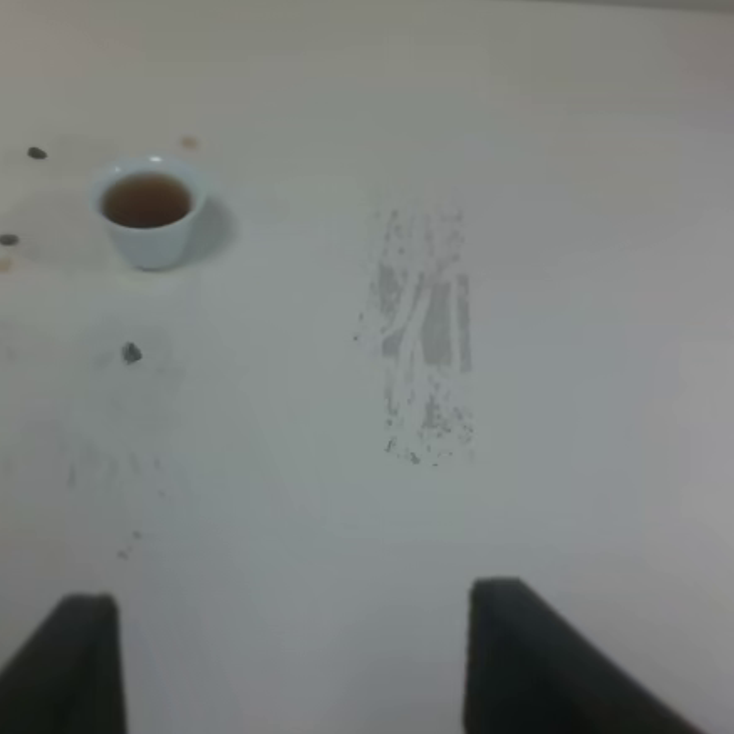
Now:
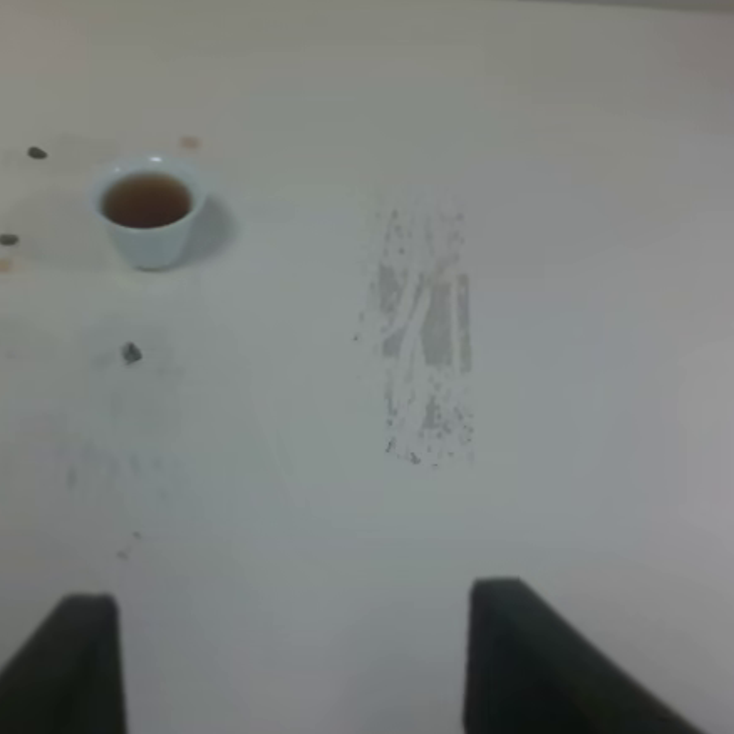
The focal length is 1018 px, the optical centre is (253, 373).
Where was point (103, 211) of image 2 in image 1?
[103, 212]
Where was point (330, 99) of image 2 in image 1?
[330, 99]
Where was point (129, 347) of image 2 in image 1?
[129, 347]
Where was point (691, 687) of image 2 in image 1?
[690, 688]
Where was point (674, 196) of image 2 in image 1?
[674, 196]
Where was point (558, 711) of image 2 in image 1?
on the gripper
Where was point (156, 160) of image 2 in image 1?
[156, 160]
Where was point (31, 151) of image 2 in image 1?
[30, 152]
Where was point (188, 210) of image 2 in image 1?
[188, 210]
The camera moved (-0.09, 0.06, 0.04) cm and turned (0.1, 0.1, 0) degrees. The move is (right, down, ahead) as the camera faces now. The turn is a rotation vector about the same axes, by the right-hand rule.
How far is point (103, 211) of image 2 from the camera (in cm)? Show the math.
In image 1: (103, 212)
Lens distortion: small
Corrected for the turn = (103, 212) rotated by (-0.1, -0.1, 0) degrees = (101, 214)
Disparity in y = 214 - 211 = 3 px, too small to triangulate
Depth ≈ 49.0 cm
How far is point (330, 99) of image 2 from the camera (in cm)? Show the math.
In image 1: (330, 99)
Lens distortion: small
Corrected for the turn = (330, 99) rotated by (-0.1, -0.1, 0) degrees = (328, 101)
Disparity in x = 328 - 330 = -2 px, too small to triangulate
Depth ≈ 61.8 cm
